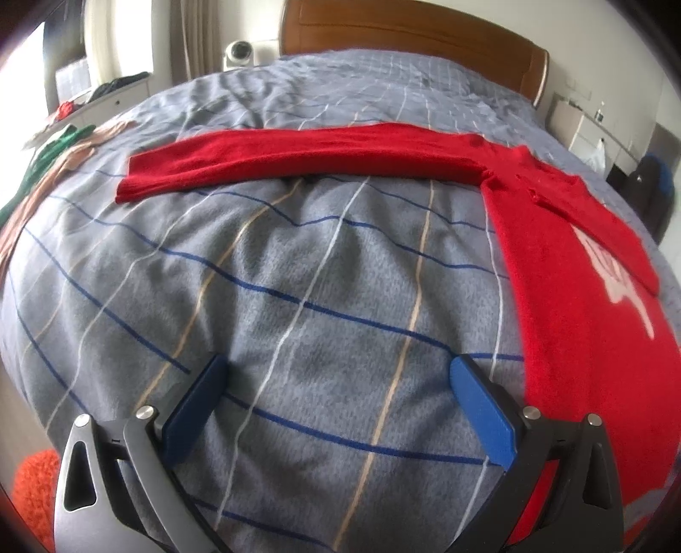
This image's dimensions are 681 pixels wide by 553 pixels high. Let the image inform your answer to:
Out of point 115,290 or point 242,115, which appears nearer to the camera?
point 115,290

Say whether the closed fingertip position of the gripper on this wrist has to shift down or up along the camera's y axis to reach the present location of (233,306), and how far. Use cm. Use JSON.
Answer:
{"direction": "up", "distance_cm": 2.4}

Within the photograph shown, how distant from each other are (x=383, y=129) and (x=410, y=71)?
1103mm

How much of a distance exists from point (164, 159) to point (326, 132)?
0.154 m

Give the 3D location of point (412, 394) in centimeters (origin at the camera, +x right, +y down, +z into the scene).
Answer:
(2.8, 4.2, 8.9)

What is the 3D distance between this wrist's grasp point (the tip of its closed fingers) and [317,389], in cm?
4.2

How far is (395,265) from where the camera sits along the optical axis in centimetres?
12.6

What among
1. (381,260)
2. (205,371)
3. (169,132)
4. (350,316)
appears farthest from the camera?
(169,132)

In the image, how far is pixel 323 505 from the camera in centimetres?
6.7

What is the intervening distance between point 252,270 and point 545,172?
43.8cm

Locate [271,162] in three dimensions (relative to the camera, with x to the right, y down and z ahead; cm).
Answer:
(-4.5, -8.2, 16.2)

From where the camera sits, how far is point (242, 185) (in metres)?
0.156

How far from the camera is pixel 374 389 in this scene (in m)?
0.090

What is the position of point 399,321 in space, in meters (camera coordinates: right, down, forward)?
(0.026, 0.016, 0.107)

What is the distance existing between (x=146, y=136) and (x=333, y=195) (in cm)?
29.5

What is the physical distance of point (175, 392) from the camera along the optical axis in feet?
0.225

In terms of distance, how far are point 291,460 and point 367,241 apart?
0.352 ft

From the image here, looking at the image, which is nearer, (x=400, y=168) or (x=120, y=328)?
(x=120, y=328)

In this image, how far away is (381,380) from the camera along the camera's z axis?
0.303 feet

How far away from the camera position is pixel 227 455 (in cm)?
7.3

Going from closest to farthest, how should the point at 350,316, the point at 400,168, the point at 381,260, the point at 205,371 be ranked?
the point at 205,371 < the point at 350,316 < the point at 381,260 < the point at 400,168

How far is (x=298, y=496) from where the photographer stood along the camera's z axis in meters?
0.068

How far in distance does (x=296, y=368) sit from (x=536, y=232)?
193 mm

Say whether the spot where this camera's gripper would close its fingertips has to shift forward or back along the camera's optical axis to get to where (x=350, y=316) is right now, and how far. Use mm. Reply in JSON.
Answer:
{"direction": "back", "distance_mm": 23}

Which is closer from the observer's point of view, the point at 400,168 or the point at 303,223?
the point at 303,223

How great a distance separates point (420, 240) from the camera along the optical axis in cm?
14.2

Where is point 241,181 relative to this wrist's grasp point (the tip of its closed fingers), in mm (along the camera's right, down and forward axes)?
(-65, -103, 30)
